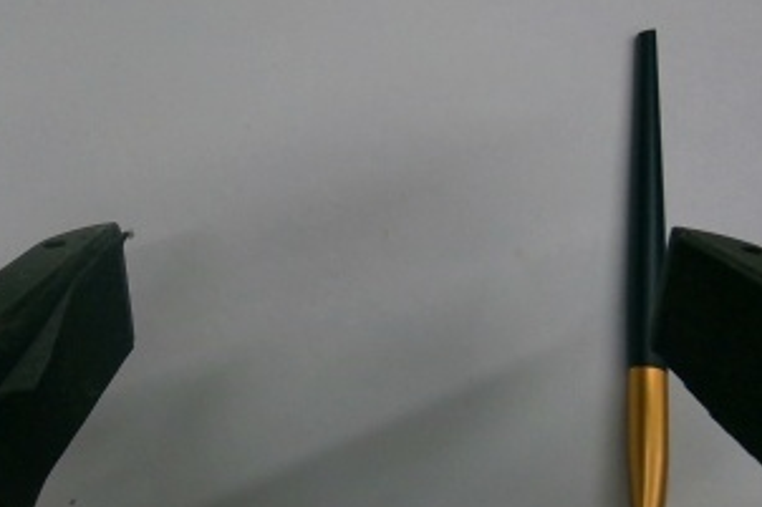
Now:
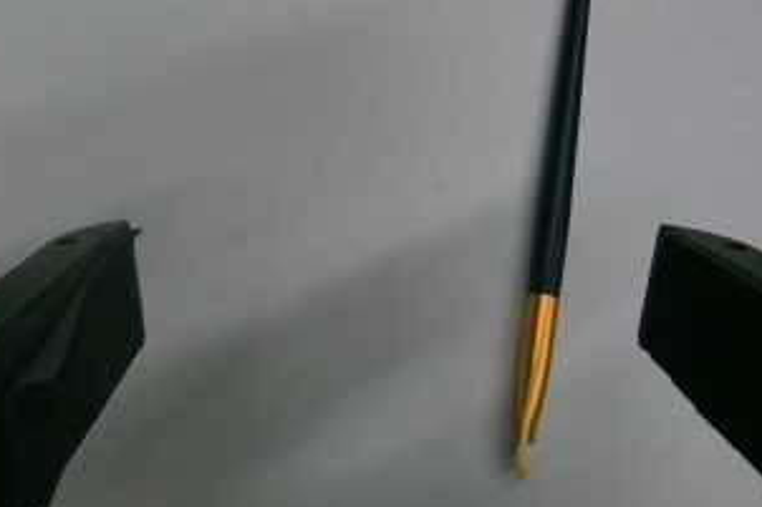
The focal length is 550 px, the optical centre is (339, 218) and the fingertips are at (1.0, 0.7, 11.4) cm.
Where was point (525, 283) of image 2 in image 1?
[625, 357]
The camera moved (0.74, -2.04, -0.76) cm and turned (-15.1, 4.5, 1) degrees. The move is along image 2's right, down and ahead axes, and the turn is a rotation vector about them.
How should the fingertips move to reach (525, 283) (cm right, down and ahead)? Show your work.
Match in image 1: (625, 357)
Lens distortion: small
Without the rotation = (625, 357) rotated by (15.1, -4.5, -1) degrees = (566, 203)
Shift in y = 203 − 283 = -80 px
Pixels from centre = 203 − 218 = -15 px
Depth = (focal length × move down − pixels from centre × move ahead) ÷ shift = (550 × (-2.04) − (-15) × (-0.76)) ÷ (-80) = (-1122 − 11.4) ÷ (-80) = -1133.4 ÷ (-80) = 14.2 cm
Right of the camera = (x − centre x) × depth ÷ focal length = (525 − 339) × 14.2 ÷ 550 = 4.8 cm
Down from the camera = (y − centre y) × depth ÷ focal length = (283 − 218) × 14.2 ÷ 550 = 1.7 cm
Offset = (right, down, depth) − fingertips = (4.8, 1.7, 14.2) − (1.0, 0.7, 11.4) = (3.8, 1.0, 2.8) cm
Would closing now pinch that exact spot? no
